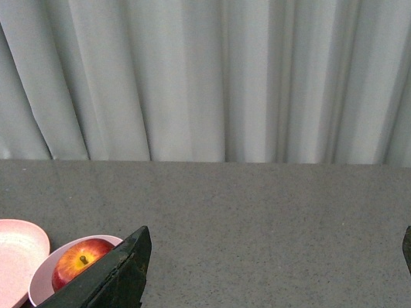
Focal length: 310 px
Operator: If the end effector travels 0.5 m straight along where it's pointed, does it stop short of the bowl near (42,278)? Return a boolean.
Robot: False
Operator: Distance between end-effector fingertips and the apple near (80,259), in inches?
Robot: 13.5 in.
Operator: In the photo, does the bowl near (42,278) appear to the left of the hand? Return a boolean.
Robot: True
